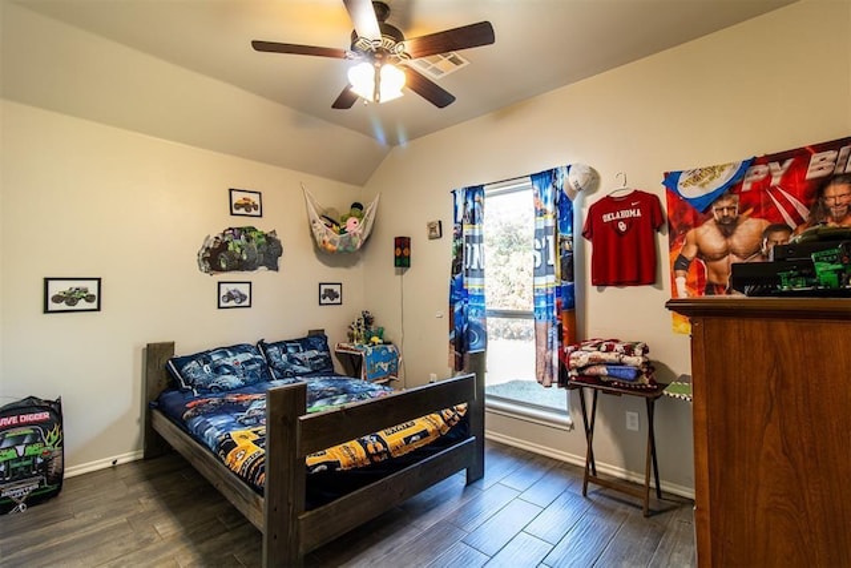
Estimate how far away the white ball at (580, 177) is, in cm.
272.7
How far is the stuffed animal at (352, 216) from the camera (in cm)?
414.1
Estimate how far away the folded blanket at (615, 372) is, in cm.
227.8
